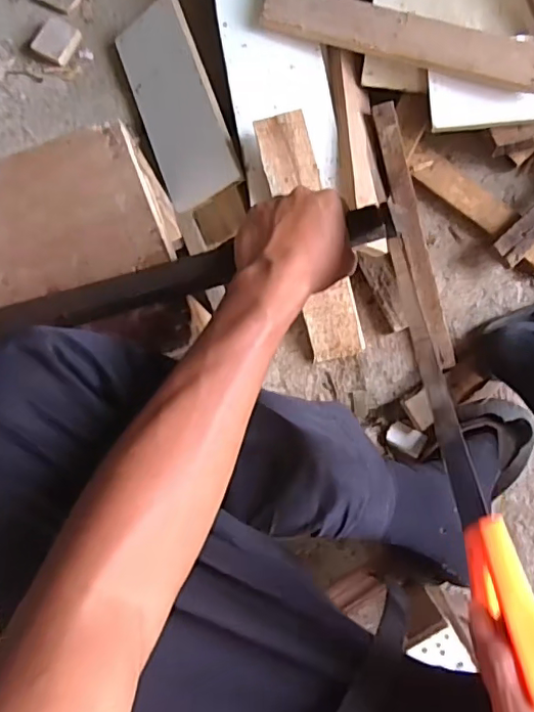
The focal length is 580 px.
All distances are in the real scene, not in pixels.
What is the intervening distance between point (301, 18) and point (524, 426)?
1.832 ft

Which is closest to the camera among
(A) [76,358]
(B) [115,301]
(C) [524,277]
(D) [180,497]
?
(D) [180,497]

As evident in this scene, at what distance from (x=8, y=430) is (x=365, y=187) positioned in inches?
18.64

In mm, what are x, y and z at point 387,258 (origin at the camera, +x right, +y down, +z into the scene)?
(147, -119, 681)

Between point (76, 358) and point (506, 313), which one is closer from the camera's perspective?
point (76, 358)

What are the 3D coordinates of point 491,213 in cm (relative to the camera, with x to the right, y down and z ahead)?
(28.2, -18.0, 68.6)

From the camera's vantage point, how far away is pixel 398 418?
71.1 cm

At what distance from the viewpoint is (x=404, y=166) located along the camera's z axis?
673 millimetres

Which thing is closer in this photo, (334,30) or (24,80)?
(334,30)

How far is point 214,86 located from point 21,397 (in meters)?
0.481

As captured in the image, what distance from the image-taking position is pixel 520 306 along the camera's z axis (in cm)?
69.6

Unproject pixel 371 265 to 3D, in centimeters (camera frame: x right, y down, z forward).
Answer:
(13.0, -11.2, 68.9)

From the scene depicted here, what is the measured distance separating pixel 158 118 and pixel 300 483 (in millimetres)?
512

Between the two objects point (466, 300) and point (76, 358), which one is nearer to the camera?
point (76, 358)

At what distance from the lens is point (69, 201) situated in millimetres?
525

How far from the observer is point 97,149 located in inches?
20.72

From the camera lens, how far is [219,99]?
69.8cm

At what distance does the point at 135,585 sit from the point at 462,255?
0.562 metres

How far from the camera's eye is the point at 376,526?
52.6 cm

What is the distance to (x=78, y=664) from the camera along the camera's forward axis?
10.42 inches

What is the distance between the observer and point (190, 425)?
1.159ft

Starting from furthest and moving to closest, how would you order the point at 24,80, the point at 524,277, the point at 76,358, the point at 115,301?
1. the point at 24,80
2. the point at 524,277
3. the point at 115,301
4. the point at 76,358

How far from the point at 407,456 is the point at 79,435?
1.425 feet
